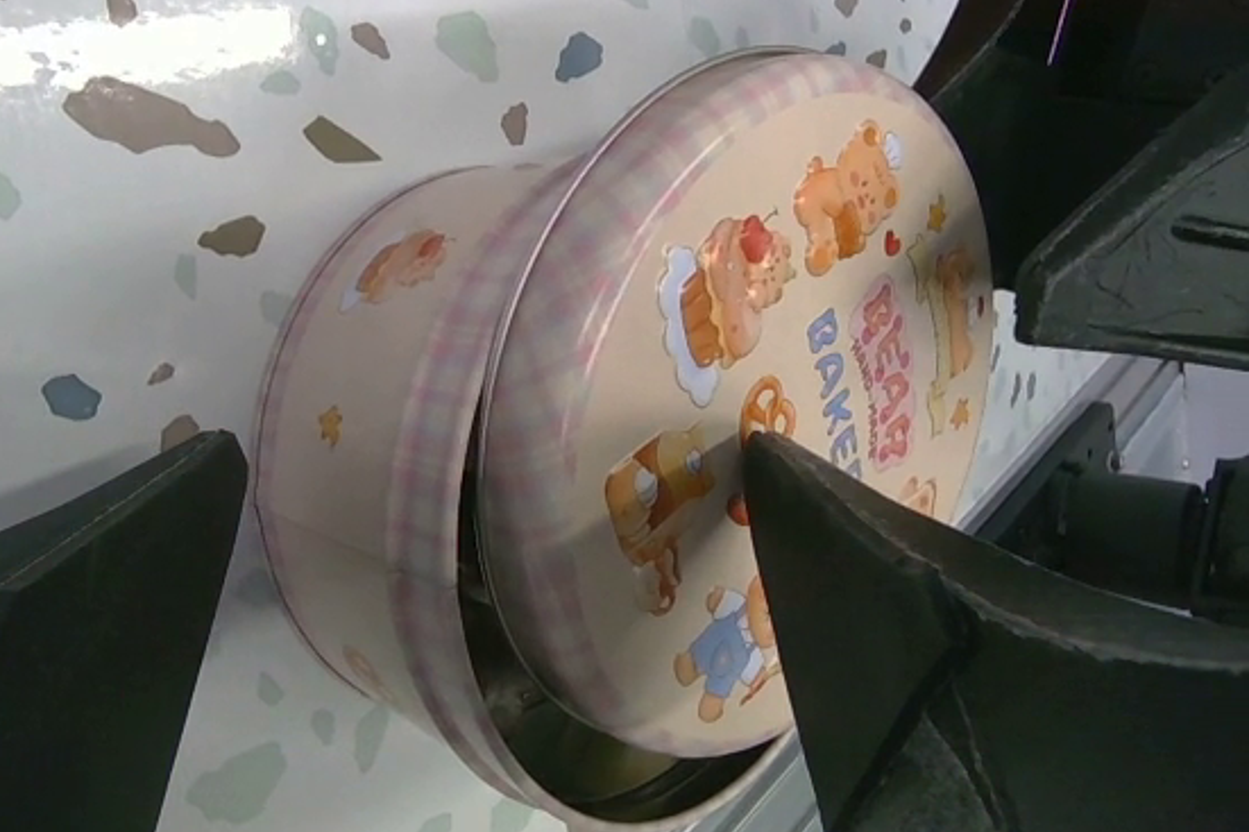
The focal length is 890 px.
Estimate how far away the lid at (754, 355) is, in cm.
15.3
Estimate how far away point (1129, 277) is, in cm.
14.8
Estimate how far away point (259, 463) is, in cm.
17.5
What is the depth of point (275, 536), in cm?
17.1
